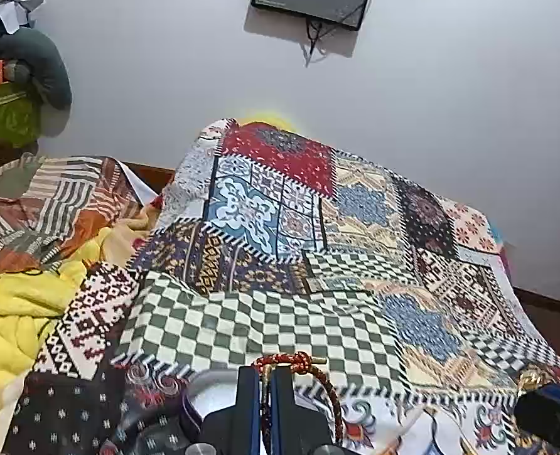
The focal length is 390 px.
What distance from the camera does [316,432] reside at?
0.085m

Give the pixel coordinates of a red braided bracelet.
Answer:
(316, 379)

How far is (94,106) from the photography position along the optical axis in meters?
1.450

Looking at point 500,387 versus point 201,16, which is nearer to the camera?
point 500,387

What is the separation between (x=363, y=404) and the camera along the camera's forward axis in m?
0.286

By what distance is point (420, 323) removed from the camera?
422 millimetres

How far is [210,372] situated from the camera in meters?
0.264

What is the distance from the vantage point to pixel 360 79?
4.602ft

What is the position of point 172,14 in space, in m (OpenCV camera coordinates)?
(-0.397, -0.840, 1.292)

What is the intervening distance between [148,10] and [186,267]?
1267mm

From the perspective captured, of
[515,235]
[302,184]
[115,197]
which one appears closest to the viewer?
[302,184]

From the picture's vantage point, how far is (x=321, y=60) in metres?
1.376

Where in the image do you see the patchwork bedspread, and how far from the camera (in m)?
[422, 266], 0.692 m

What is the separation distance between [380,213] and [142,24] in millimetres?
1201

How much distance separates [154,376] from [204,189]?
39.5 cm

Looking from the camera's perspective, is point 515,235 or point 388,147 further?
point 515,235

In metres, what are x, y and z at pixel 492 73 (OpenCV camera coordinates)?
(0.873, -0.666, 1.339)

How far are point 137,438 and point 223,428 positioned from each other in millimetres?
195

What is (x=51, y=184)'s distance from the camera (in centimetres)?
86.3
